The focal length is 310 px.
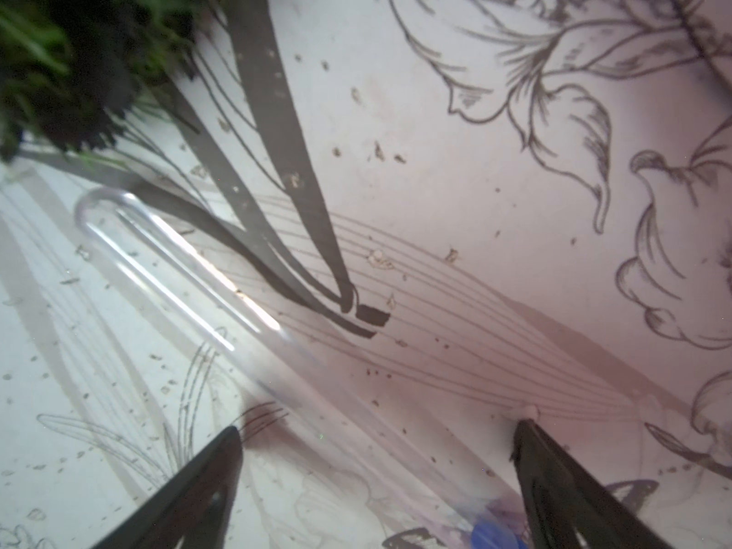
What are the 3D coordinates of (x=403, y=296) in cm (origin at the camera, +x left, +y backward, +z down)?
(-1.0, -8.5, 0.6)

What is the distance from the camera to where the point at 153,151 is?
0.078 m

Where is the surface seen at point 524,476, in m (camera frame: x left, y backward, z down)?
(-0.047, -0.090, 0.056)

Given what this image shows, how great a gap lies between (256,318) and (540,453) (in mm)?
85

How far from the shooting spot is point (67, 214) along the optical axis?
0.085 m

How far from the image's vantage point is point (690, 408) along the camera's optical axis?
0.090 metres

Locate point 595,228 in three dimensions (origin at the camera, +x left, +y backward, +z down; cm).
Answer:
(-5.9, -7.7, -1.1)

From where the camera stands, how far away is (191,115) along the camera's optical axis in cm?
7.5

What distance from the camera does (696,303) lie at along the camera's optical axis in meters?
0.081

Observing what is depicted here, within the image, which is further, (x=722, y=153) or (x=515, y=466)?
(x=515, y=466)

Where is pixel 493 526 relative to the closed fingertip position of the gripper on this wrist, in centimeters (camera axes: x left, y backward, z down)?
(-4.0, -1.1, 3.2)

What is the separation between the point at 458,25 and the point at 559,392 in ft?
0.313

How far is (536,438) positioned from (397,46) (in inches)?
3.93

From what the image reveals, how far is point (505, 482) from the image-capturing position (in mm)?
101

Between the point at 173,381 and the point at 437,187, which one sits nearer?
the point at 437,187

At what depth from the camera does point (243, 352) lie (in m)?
0.093

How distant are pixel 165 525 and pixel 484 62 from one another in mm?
115

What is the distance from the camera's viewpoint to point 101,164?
8.0cm

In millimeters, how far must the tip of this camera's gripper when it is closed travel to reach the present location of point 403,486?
21

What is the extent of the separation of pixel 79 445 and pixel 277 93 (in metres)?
0.123

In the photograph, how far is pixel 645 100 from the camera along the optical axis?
6.8cm

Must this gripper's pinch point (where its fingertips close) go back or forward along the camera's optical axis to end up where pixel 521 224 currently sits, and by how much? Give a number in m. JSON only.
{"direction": "back", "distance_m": 0.018}

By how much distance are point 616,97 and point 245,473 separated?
146 millimetres

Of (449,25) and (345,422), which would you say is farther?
(345,422)

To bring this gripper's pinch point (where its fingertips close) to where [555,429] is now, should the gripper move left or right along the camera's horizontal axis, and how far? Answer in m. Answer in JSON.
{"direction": "right", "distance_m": 0.055}
